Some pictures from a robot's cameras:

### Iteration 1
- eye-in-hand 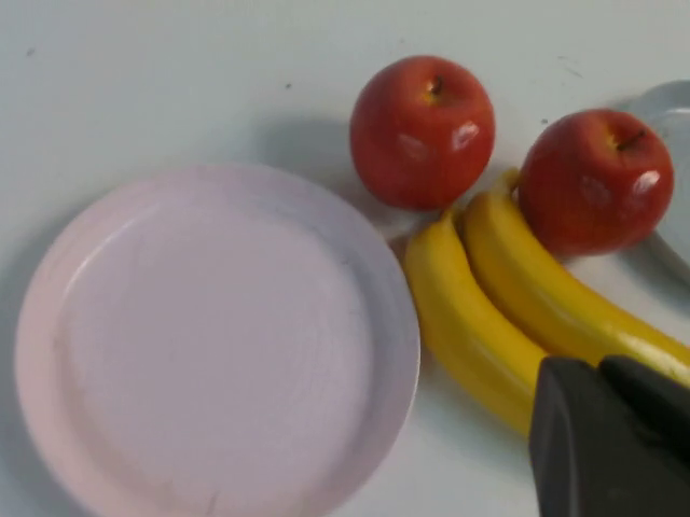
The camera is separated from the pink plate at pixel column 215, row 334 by 12.8 in.
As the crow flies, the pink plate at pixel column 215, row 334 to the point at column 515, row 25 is 14.0 in.
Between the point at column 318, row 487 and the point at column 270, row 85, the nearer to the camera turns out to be the point at column 318, row 487.

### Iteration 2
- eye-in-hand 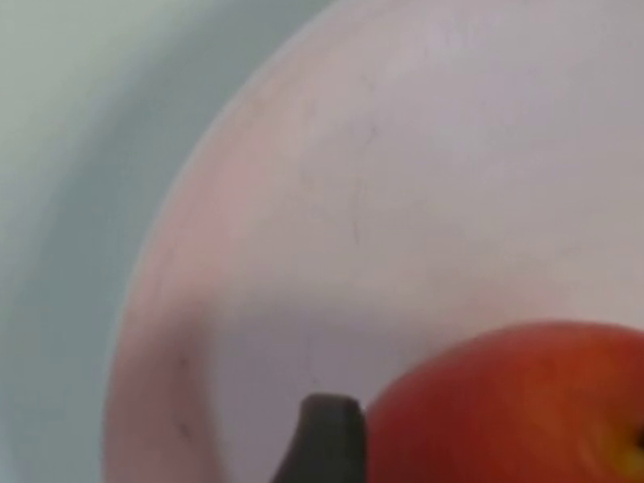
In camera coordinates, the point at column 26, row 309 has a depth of 7.4 in.
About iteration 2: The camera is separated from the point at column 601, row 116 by 7.1 in.

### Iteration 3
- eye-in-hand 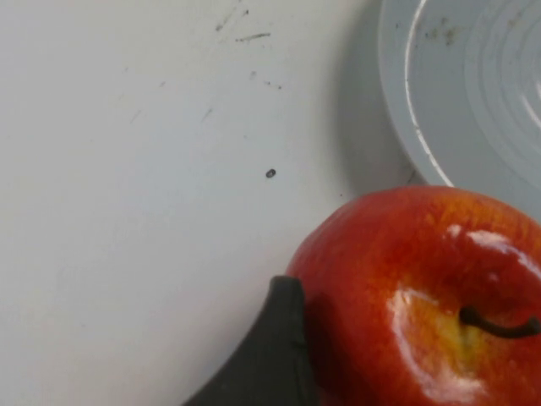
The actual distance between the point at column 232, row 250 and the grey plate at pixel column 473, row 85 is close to 4.6 in.
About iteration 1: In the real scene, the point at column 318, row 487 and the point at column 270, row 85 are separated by 10.1 in, point to point.
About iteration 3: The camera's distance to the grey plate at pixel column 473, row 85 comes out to 8.1 in.
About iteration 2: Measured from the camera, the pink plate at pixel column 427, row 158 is 7.1 in away.
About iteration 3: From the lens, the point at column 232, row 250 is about 7.7 in away.
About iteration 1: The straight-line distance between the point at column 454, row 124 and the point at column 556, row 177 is 2.4 in.
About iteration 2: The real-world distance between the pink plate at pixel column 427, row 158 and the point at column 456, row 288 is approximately 1.0 in.
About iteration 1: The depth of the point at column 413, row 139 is 13.0 in.
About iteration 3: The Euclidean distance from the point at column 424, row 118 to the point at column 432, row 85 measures 0.6 in.
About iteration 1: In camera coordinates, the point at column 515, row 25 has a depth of 20.3 in.
